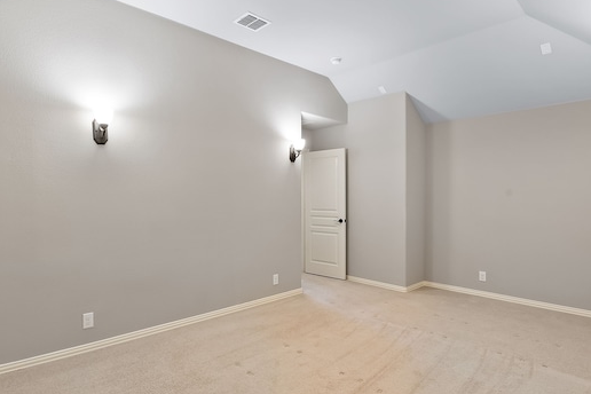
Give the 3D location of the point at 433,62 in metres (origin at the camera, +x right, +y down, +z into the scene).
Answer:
(1.65, -1.62, 4.50)

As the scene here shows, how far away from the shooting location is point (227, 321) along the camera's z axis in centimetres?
384

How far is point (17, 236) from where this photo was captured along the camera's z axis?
105 inches

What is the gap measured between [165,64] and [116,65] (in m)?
0.50

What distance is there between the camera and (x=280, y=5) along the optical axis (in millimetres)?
3276

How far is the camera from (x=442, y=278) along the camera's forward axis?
5482mm

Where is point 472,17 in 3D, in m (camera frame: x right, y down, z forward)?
(1.69, -1.72, 3.61)

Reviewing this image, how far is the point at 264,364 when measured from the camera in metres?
2.90

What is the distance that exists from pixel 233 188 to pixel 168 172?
2.64 feet

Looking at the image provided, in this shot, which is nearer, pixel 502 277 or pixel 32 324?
pixel 32 324

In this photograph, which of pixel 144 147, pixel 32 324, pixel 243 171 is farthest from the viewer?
pixel 243 171

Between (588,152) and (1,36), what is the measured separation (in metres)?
5.81

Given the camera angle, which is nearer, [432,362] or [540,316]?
[432,362]

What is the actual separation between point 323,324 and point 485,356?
1.44m

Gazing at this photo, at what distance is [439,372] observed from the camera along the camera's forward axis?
9.34ft

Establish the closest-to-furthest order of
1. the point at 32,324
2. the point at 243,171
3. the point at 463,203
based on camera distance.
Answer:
the point at 32,324
the point at 243,171
the point at 463,203

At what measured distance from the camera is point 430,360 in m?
3.05

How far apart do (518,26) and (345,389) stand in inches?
146

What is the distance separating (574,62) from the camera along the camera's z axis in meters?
3.95

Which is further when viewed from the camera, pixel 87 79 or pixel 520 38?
pixel 520 38

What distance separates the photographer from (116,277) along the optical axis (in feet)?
10.5

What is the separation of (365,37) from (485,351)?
3257 millimetres

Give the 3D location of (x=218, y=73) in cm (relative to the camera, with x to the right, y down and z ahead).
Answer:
(-86, -137, 400)
